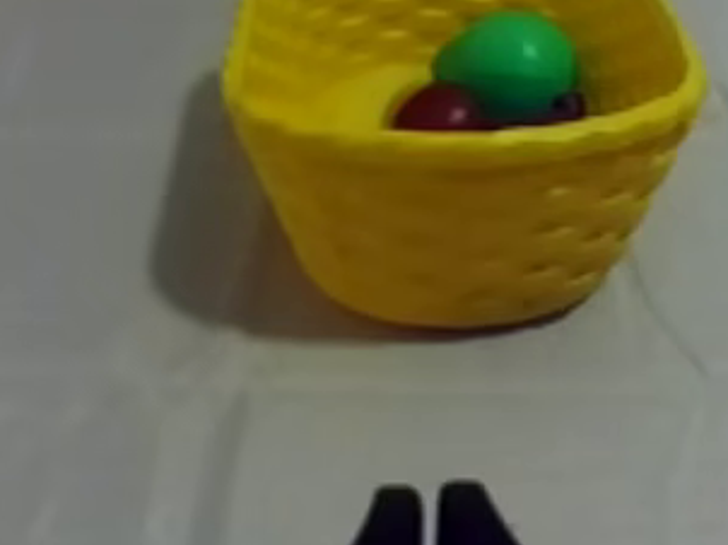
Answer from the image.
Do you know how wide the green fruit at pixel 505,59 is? 5.4 cm
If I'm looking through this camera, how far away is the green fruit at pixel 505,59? 43.6 cm
